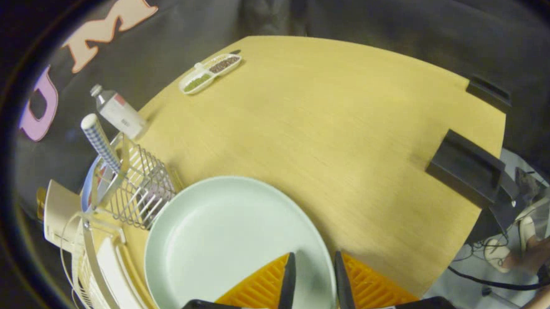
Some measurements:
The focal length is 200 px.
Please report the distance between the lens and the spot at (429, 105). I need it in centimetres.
21.8 centimetres

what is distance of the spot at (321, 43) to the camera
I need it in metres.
0.413 metres

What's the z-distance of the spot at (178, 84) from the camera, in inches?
21.2 inches

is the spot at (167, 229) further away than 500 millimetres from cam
no

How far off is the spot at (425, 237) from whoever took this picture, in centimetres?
13.0 centimetres

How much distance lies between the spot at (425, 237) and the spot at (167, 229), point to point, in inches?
10.9 inches

